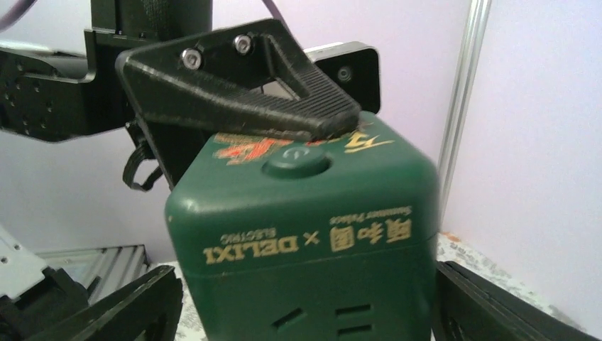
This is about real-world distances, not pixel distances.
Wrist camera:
Point x=556, y=283 and point x=511, y=116 sit about 321 millimetres from each other.
The vector from point x=194, y=255 to point x=466, y=195 has a length of 795 millimetres.
A string stretched from point x=256, y=185 to point x=452, y=136 would measure 783 millimetres.
